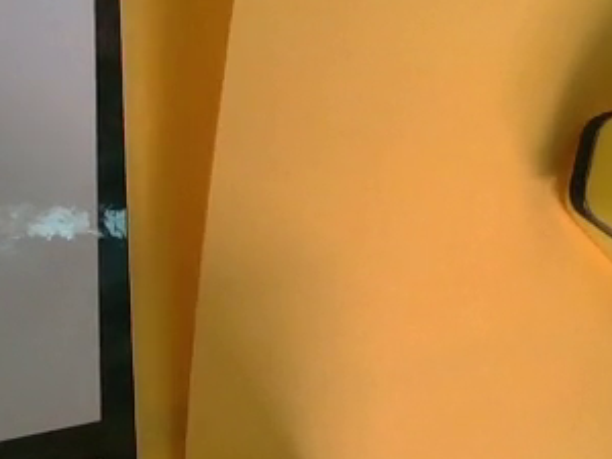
please estimate depth for pixel (119, 449)
I need it in cm. Format: JSON
=> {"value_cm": 8.0}
What's the depth of pixel (541, 209) in this frame? I need it in cm. Format: JSON
=> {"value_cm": 12.3}
Distance from camera to pixel (539, 174): does it exceed 20cm? Format: JSON
=> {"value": false}
How far does pixel (11, 180) lie from the point of view of this shot? I need it in cm. Format: JSON
=> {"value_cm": 7.1}
Depth to pixel (149, 84), please. I need it in cm. Format: JSON
=> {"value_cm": 8.0}
Compute the depth of pixel (52, 113) in camera coordinates. I need it in cm. Format: JSON
=> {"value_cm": 7.4}
From where this photo was taken, how far away is pixel (21, 7)? I need it in cm. Format: JSON
=> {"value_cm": 7.1}
